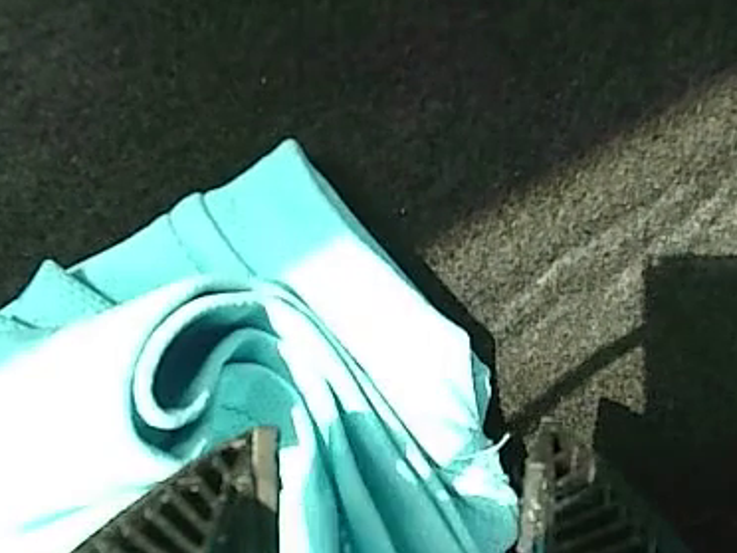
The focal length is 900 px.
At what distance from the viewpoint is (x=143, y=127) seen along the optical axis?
0.548 feet

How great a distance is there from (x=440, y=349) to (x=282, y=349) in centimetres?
3.0

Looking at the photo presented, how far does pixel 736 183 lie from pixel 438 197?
55 millimetres

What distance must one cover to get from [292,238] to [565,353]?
2.29 inches

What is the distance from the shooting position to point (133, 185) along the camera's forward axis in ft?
0.55

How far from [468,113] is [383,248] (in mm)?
29

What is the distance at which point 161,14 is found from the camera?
164 millimetres

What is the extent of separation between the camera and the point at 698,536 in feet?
0.61

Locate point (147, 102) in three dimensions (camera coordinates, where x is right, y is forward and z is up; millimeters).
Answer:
(-40, 166, 32)

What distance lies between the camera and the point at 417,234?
6.75 inches

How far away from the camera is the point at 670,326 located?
6.94 inches

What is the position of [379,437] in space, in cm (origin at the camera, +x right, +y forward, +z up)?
(0.2, 16.2, -2.9)

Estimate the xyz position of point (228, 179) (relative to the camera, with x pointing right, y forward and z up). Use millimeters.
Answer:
(-26, 169, 18)

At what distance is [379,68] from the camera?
0.17 metres

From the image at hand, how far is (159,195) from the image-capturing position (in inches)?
6.66

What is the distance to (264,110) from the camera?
6.57 inches

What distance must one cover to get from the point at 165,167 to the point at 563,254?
77 mm

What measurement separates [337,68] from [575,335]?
68mm
